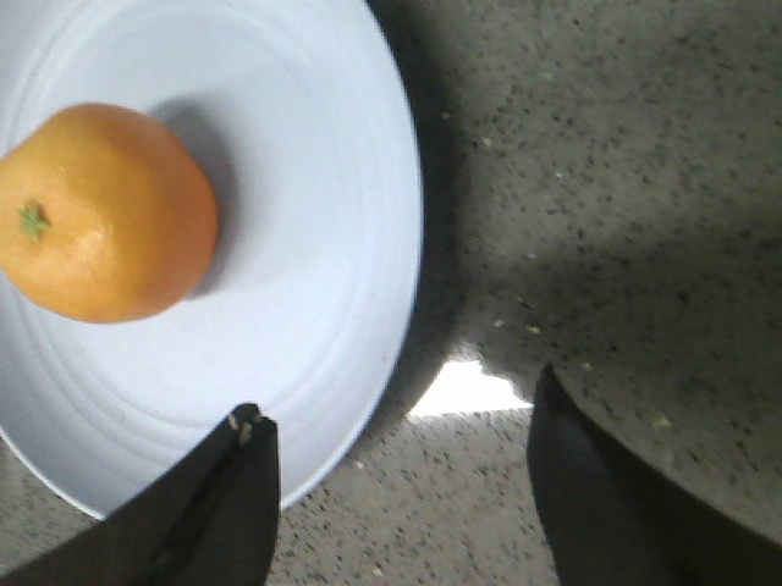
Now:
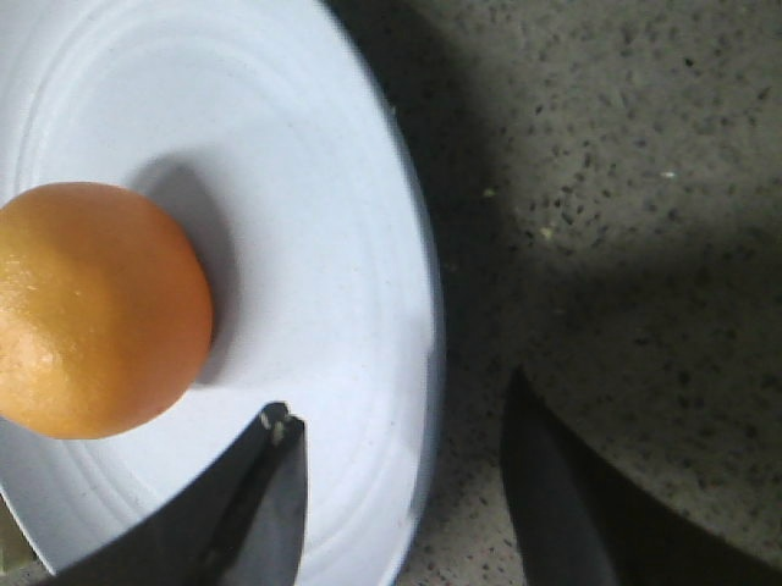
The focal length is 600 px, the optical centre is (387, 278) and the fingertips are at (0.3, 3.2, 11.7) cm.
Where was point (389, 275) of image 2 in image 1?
[371, 179]
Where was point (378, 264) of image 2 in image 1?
[362, 172]
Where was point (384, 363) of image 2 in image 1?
[365, 249]
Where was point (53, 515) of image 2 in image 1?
[41, 432]
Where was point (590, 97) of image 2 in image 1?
[515, 45]
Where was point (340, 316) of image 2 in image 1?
[328, 219]
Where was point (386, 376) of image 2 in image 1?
[367, 259]
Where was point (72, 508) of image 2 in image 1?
[59, 428]
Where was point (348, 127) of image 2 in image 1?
[343, 66]
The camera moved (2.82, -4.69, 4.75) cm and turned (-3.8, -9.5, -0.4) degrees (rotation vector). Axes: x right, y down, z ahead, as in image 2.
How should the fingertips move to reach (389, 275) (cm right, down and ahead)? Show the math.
In image 1: (371, 179)
Lens distortion: small
Without the rotation = (371, 179) rotated by (3.8, 9.5, 0.4) degrees = (472, 137)
Disparity in y = 137 - 275 = -138 px
Pixels from centre = 137 - 278 = -141 px
Depth = (focal length * move down - pixels from centre * move ahead) / disparity = (600 * (-4.69) - (-141) * 4.75) / (-138) = (-2814 - (-669.75)) / (-138) = -2144.25 / (-138) = 15.5 cm
Right of the camera = (x - centre x) * depth / focal length = (389 - 387) * 15.5 / 600 = 0.1 cm
Down from the camera = (y - centre y) * depth / focal length = (275 - 278) * 15.5 / 600 = -0.1 cm
Offset = (right, down, depth) - fingertips = (0.1, -0.1, 15.5) - (0.3, 3.2, 11.7) = (-0.2, -3.3, 3.8) cm
Between the fingers? no
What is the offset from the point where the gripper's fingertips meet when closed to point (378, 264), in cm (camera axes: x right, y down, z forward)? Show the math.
In image 1: (362, 172)
Lens distortion: small
Without the rotation = (362, 172) rotated by (3.8, 9.5, 0.4) degrees = (463, 130)
Disparity in y = 130 - 264 = -134 px
Pixels from centre = 130 - 278 = -148 px
Depth = (focal length * move down - pixels from centre * move ahead) / disparity = (600 * (-4.69) - (-148) * 4.75) / (-134) = (-2814 - (-703)) / (-134) = -2111 / (-134) = 15.8 cm
Right of the camera = (x - centre x) * depth / focal length = (378 - 387) * 15.8 / 600 = -0.2 cm
Down from the camera = (y - centre y) * depth / focal length = (264 - 278) * 15.8 / 600 = -0.4 cm
Offset = (right, down, depth) - fingertips = (-0.2, -0.4, 15.8) - (0.3, 3.2, 11.7) = (-0.5, -3.6, 4.1) cm
Between the fingers? no
